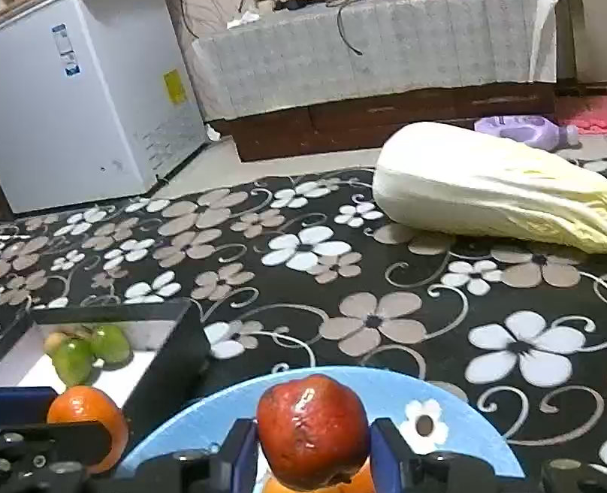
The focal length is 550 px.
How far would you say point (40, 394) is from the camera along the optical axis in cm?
22.7

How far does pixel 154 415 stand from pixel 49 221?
527mm

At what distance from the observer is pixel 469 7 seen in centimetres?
151.8

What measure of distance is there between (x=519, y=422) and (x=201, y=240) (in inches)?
14.48

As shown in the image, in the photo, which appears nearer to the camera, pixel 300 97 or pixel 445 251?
pixel 445 251

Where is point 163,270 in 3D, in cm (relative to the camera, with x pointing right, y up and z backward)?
(-13.2, -2.1, -51.7)

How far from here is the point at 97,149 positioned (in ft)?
6.48

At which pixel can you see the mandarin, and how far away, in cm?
(86, 410), 21.7 cm

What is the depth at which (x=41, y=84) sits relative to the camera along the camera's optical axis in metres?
1.88

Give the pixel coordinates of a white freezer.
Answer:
[92, 89]

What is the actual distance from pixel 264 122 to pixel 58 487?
196.7 cm

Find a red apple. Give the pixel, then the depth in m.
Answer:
(311, 433), 0.131 m

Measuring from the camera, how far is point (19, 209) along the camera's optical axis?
2272 millimetres

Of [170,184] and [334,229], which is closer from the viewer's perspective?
[334,229]

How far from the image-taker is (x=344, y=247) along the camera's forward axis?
0.47 metres

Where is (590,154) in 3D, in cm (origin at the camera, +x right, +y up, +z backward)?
(84.8, 28.9, -149.6)

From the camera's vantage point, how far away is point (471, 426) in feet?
0.77

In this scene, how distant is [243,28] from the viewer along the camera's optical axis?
1.79 metres

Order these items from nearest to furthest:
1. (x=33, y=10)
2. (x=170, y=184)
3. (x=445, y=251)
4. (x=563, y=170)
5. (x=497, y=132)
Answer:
1. (x=563, y=170)
2. (x=445, y=251)
3. (x=497, y=132)
4. (x=33, y=10)
5. (x=170, y=184)
